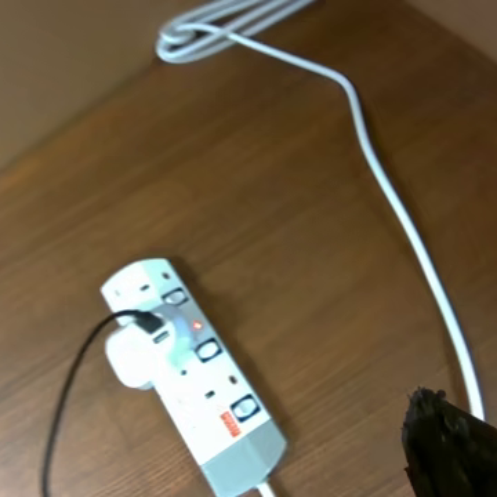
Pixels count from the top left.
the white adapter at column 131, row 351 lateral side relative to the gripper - Left
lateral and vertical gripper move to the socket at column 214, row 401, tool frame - 1.9 cm to the right, then 18.3 cm down
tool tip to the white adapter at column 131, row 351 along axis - 21.1 cm
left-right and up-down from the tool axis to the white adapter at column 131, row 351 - 4.6 cm to the left, then 14.7 cm down
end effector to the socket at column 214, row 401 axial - 19.7 cm
